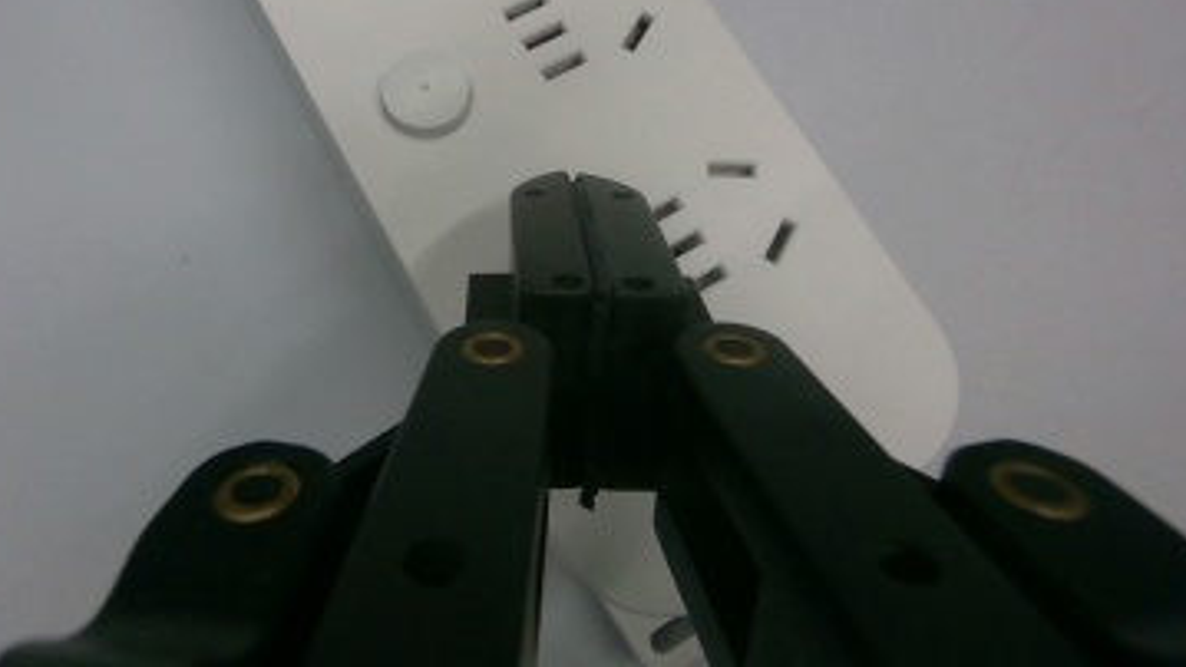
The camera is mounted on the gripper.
The camera is separated from the round button near [427, 90] by 116 mm.
The round button near [427, 90] has a width of 14 mm.
